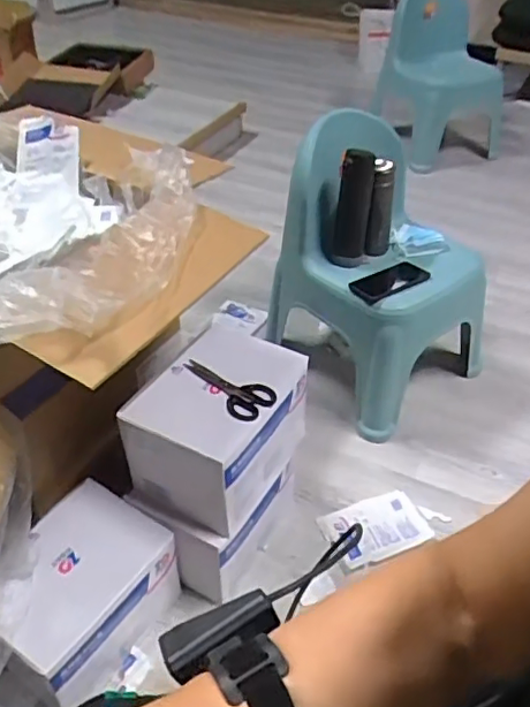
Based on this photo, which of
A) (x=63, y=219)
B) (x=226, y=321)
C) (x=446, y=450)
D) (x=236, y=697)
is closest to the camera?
(x=236, y=697)

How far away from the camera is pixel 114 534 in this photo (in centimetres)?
104.1

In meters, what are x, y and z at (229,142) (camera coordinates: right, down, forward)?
(-0.152, -0.918, 2.797)

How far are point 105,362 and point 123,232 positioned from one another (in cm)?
27.1

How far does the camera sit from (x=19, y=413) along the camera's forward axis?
90.7cm

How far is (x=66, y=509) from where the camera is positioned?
1.036 metres

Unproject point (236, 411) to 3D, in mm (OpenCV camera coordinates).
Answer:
(-44, 90, 999)

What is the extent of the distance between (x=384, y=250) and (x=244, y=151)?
59.85 inches

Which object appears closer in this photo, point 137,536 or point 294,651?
point 294,651

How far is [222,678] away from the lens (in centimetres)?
33.8

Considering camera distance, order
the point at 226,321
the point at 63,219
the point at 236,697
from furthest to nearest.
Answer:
the point at 226,321, the point at 63,219, the point at 236,697

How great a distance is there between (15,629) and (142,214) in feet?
2.118

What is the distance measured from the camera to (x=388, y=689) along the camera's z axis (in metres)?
0.331

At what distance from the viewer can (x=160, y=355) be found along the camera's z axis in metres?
1.250

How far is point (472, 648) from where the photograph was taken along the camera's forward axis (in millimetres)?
342

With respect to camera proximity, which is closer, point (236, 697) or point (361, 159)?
point (236, 697)

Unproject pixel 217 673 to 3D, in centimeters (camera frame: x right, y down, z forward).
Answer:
(-2.6, 17.1, 34.4)

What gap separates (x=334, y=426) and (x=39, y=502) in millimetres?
673

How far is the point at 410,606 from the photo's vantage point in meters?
0.342

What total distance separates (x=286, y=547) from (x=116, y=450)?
371 mm

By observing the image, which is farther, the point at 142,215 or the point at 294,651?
the point at 142,215

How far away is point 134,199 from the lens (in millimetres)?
1141

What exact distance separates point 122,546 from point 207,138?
2.033m
